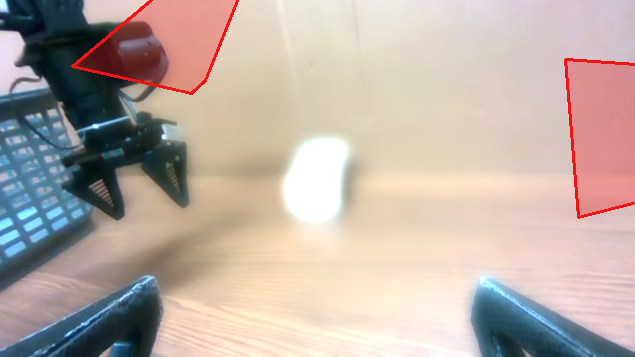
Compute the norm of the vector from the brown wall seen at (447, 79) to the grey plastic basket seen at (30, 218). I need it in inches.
28.7 inches
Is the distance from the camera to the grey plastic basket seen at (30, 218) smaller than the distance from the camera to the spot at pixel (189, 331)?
no
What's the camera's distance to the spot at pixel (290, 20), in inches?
23.6 inches
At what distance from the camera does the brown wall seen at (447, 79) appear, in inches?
21.4 inches
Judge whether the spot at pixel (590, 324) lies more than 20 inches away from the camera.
no
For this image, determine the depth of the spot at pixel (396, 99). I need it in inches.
23.1 inches
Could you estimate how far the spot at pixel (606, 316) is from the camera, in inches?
11.4 inches
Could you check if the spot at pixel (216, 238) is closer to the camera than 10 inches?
no
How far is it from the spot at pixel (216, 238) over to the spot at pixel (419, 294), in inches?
13.1 inches
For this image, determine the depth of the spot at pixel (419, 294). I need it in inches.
13.9 inches
